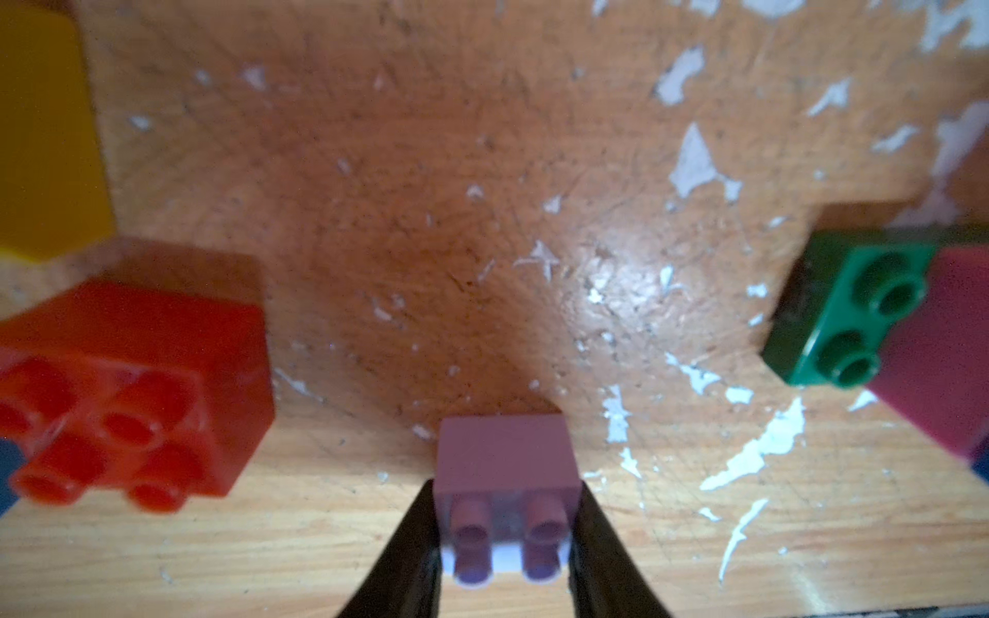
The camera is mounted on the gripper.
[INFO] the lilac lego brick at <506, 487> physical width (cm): 3
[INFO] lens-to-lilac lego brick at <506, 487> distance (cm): 7
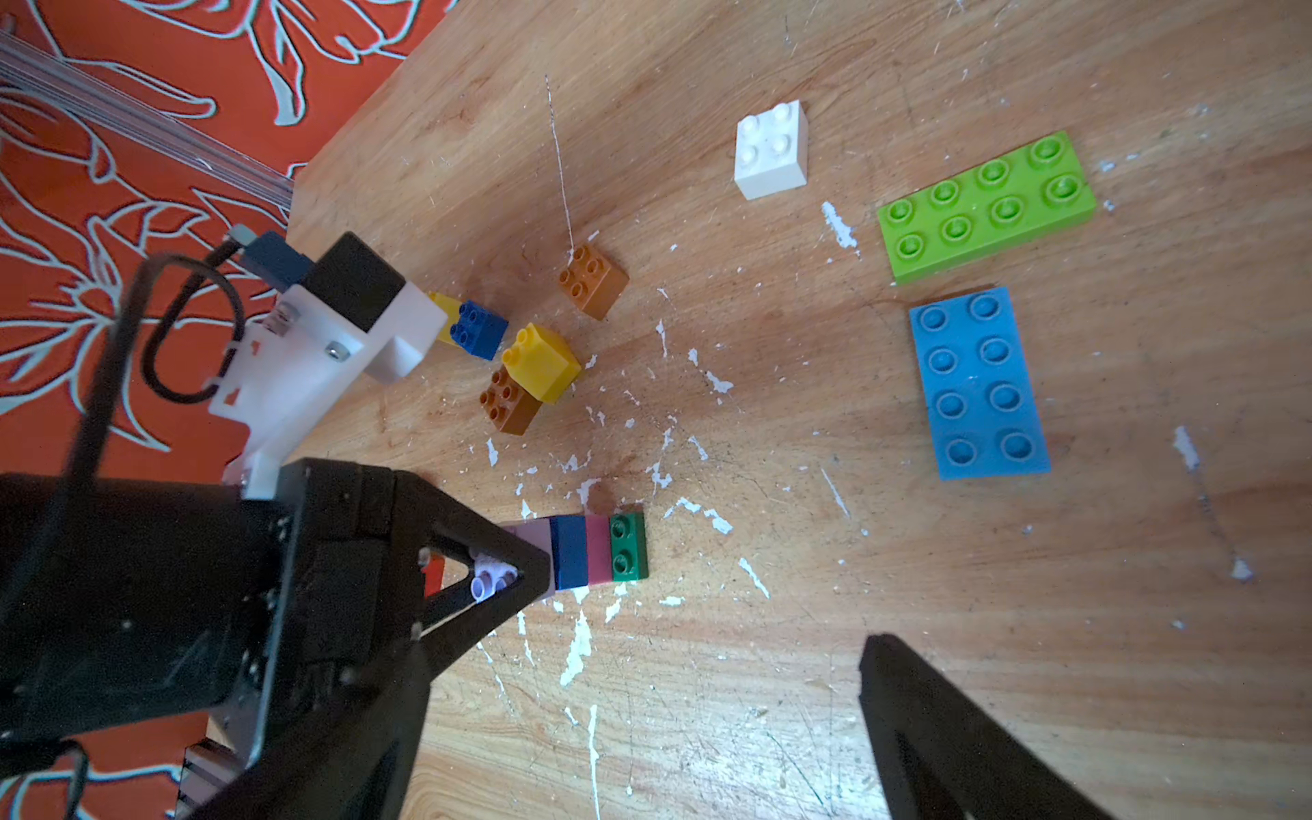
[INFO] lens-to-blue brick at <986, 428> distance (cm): 17
